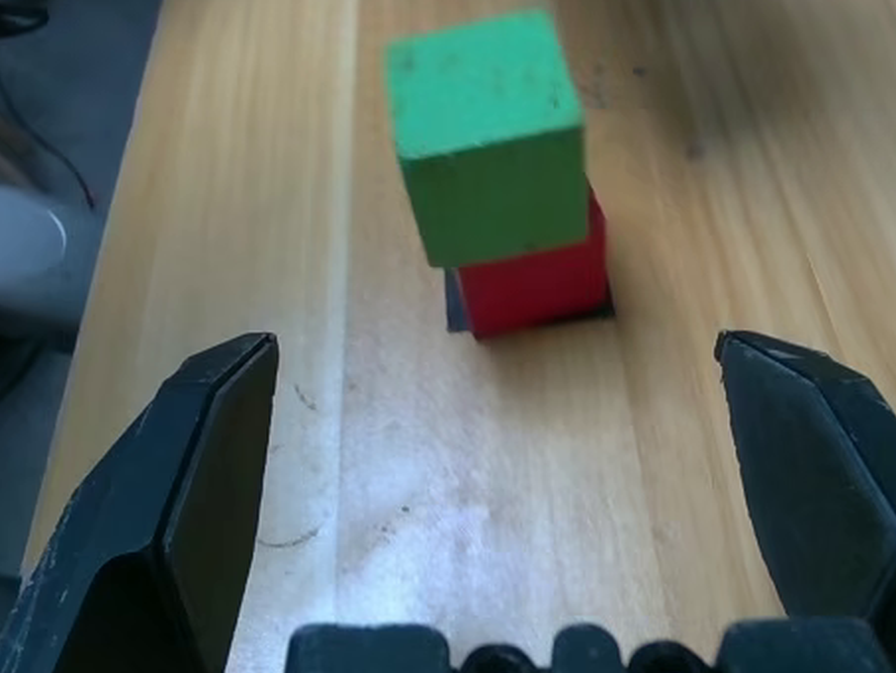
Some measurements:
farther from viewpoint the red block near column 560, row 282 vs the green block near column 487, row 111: the red block
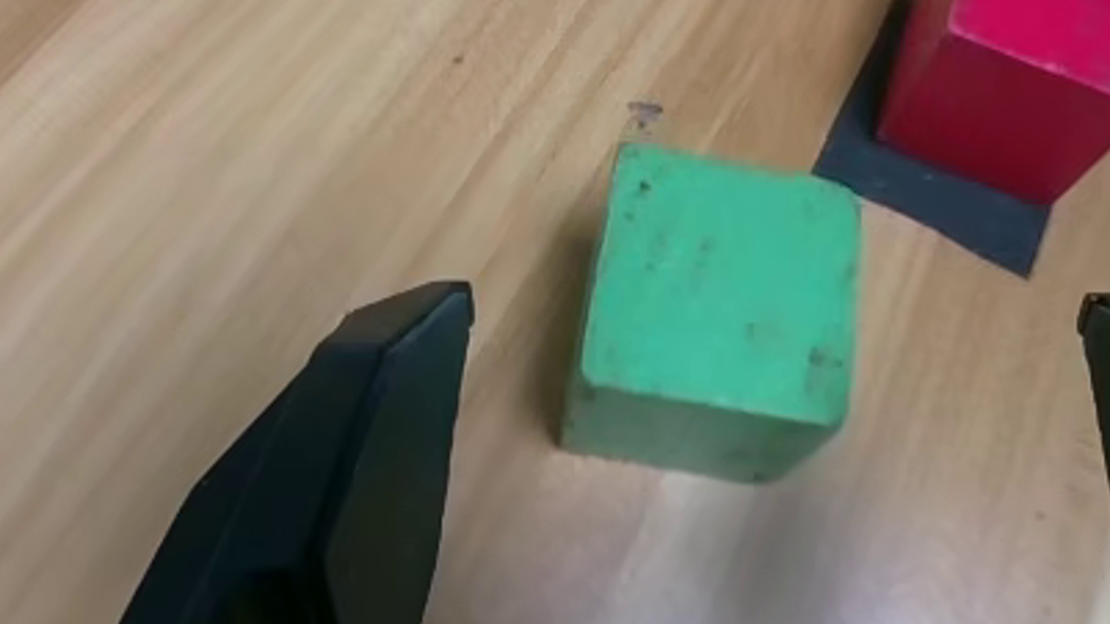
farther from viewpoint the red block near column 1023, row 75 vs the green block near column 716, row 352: the red block
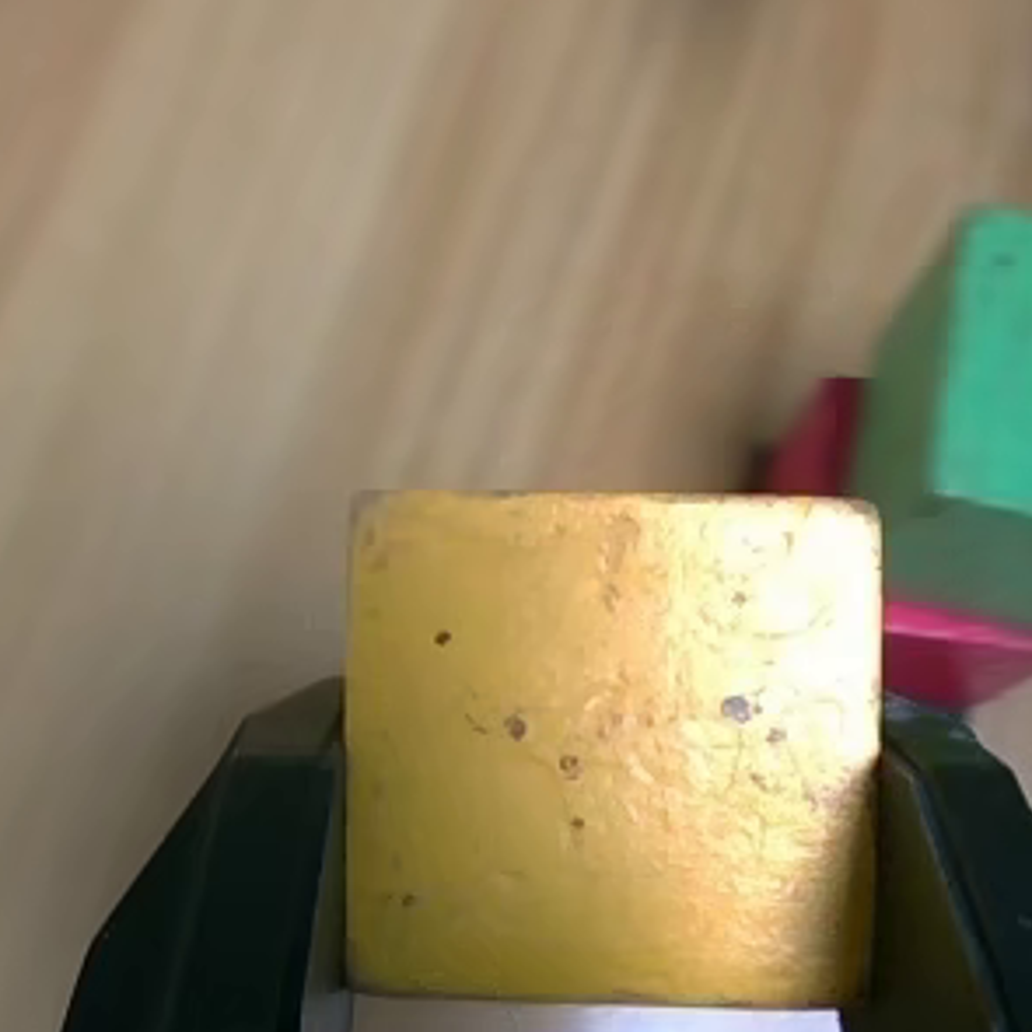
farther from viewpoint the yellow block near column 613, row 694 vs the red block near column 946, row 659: the red block
